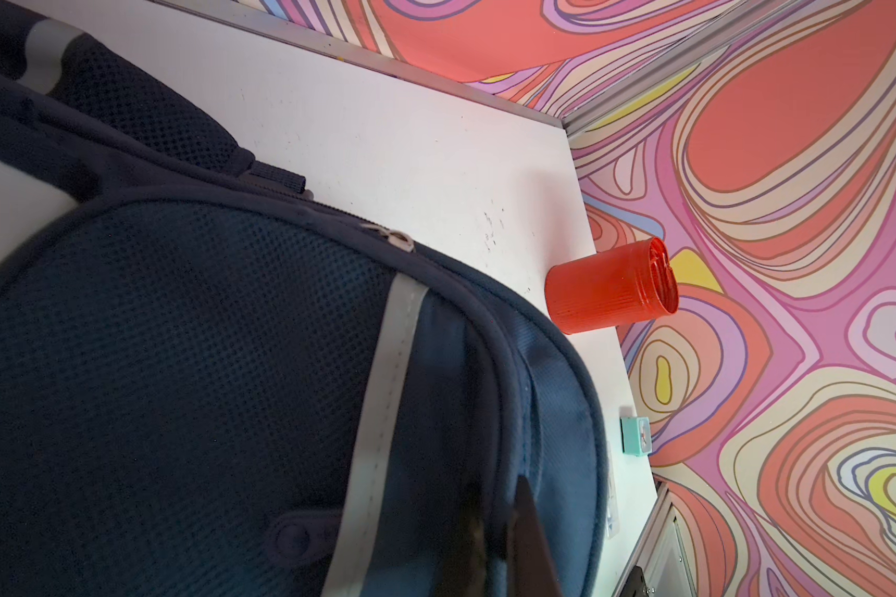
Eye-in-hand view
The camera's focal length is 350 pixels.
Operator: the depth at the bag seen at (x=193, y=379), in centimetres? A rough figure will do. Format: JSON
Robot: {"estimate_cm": 9}
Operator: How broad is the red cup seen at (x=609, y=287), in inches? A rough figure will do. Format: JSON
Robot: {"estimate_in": 4}
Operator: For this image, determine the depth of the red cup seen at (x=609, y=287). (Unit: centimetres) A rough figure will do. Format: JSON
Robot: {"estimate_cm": 46}
